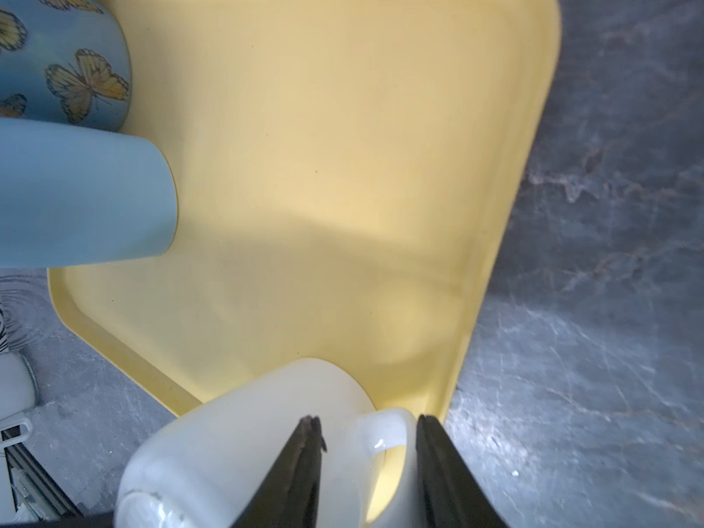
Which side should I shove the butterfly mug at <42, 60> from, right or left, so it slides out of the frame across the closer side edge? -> right
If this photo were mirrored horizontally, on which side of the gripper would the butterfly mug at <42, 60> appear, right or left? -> right
